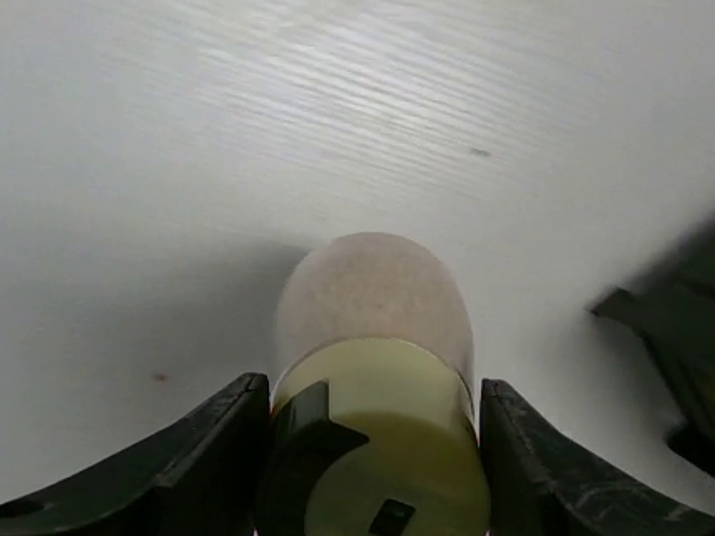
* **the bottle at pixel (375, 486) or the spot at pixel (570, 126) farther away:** The spot at pixel (570, 126).
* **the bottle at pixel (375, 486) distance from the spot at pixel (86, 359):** 0.211 meters.
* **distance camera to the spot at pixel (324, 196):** 0.300 meters.
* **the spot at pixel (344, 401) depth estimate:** 0.122 meters.
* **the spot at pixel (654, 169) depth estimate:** 0.331 meters.
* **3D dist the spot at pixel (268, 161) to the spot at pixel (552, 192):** 0.138 meters.
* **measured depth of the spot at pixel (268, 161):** 0.293 meters.
